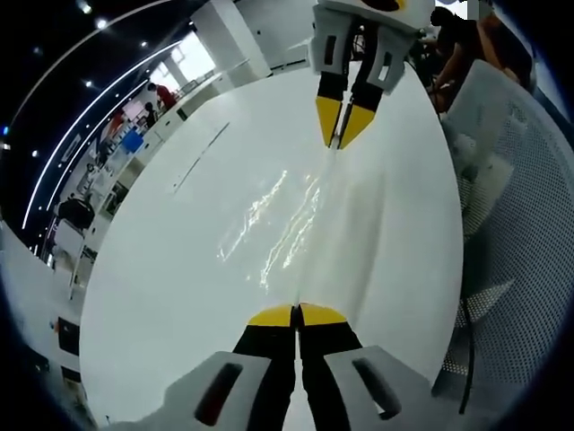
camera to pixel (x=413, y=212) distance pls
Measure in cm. Looks like 19.2 centimeters.
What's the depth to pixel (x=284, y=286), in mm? Depth: 204 millimeters.
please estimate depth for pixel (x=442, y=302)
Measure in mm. Its depth is about 130 millimeters.
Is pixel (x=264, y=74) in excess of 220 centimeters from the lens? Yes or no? yes
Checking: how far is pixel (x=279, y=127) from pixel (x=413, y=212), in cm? 33.9 centimeters or so.
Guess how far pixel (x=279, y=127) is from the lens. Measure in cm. Maybe 40.3 centimeters.
